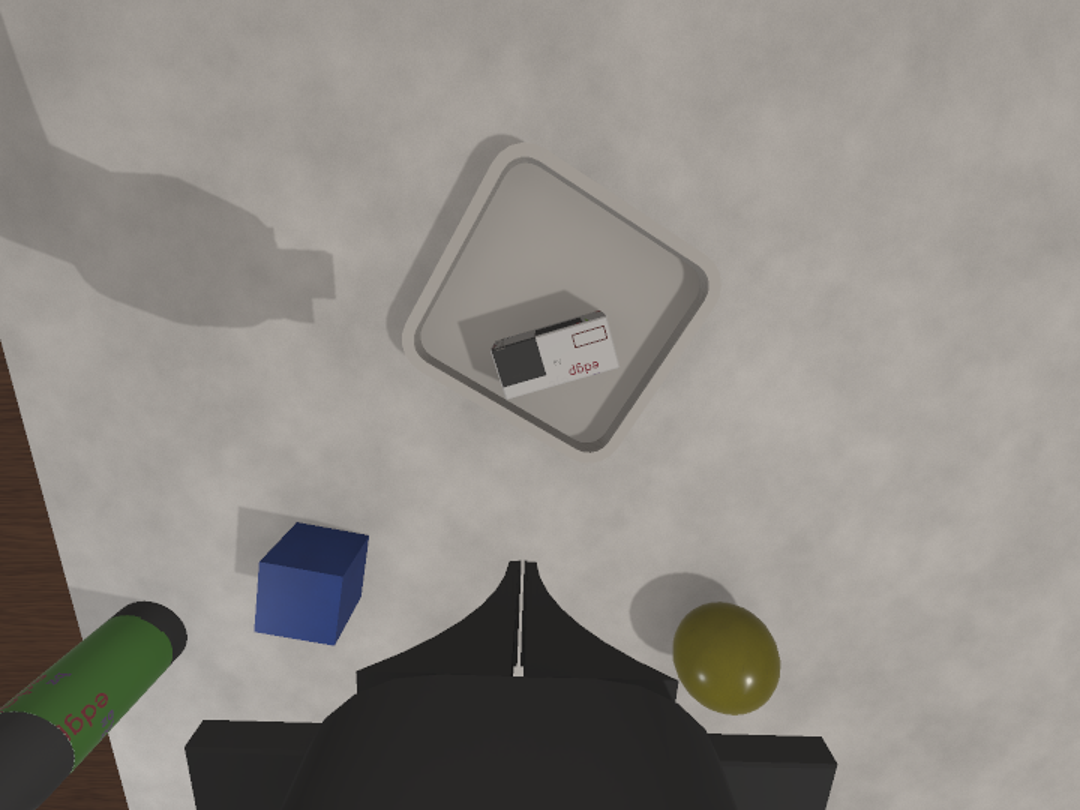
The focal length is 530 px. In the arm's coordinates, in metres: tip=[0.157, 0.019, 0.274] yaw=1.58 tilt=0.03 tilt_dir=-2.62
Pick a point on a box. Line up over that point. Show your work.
Box: at (554, 354)
Spot straight below the gripper: (533, 409)
Gap right in the image ≈ 0.010 m
Gap up in the image ≈ 0.039 m
Image right, in the arm's axes = (cos(yaw), sin(yaw)) = (cos(1.58), sin(1.58)) = (-0.009, 1.000)
Image up, in the arm's axes = (-sin(yaw), cos(yaw)) = (-1.000, -0.009)
Move = gap right × image right + gap up × image up = 0.010 × (-0.009, 1.000) + 0.039 × (-1.000, -0.009) = (-0.039, 0.010) m
Target = tip + move = (0.157, 0.019) + (-0.039, 0.010) = (0.118, 0.029) m
Length of the move = √((-0.039)² + 0.010²) = 0.040 m
Lined up already (within 0.02 m)? 0.040 ≥ 0.02, so no
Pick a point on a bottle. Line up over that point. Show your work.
Bottle: at (83, 701)
Spot straight below the gripper: (533, 409)
Gap right in the image ≈ -0.234 m
Gap up in the image ≈ -0.155 m
Image right, in the arm's axes = (cos(yaw), sin(yaw)) = (cos(1.58), sin(1.58)) = (-0.009, 1.000)
Image up, in the arm's axes = (-sin(yaw), cos(yaw)) = (-1.000, -0.009)
Move = gap right × image right + gap up × image up = -0.234 × (-0.009, 1.000) + (-0.155) × (-1.000, -0.009) = (0.157, -0.233) m
Target = tip + move = (0.157, 0.019) + (0.157, -0.233) = (0.314, -0.214) m
Length of the move = √(0.157² + (-0.233)²) = 0.281 m
Lined up already (within 0.02 m)? 0.281 ≥ 0.02, so no
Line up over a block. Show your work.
Block: at (311, 584)
Spot straight below the gripper: (533, 409)
Gap right in the image ≈ -0.120 m
Gap up in the image ≈ -0.096 m
Image right, in the arm's axes = (cos(yaw), sin(yaw)) = (cos(1.58), sin(1.58)) = (-0.009, 1.000)
Image up, in the arm's axes = (-sin(yaw), cos(yaw)) = (-1.000, -0.009)
Move = gap right × image right + gap up × image up = -0.120 × (-0.009, 1.000) + (-0.096) × (-1.000, -0.009) = (0.097, -0.119) m
Target = tip + move = (0.157, 0.019) + (0.097, -0.119) = (0.254, -0.100) m
Length of the move = √(0.097² + (-0.119)²) = 0.154 m
Lined up already (within 0.02 m)? 0.154 ≥ 0.02, so no
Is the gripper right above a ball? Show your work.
Ball: at (726, 659)
Spot straight below the gripper: (533, 409)
Gap right in the image ≈ 0.116 m
Gap up in the image ≈ -0.126 m
Image right, in the arm's axes = (cos(yaw), sin(yaw)) = (cos(1.58), sin(1.58)) = (-0.009, 1.000)
Image up, in the arm's axes = (-sin(yaw), cos(yaw)) = (-1.000, -0.009)
Move = gap right × image right + gap up × image up = 0.116 × (-0.009, 1.000) + (-0.126) × (-1.000, -0.009) = (0.125, 0.117) m
Target = tip + move = (0.157, 0.019) + (0.125, 0.117) = (0.282, 0.136) m
Length of the move = √(0.125² + 0.117²) = 0.171 m
Lined up (within 0.02 m)? 0.171 ≥ 0.02, so no
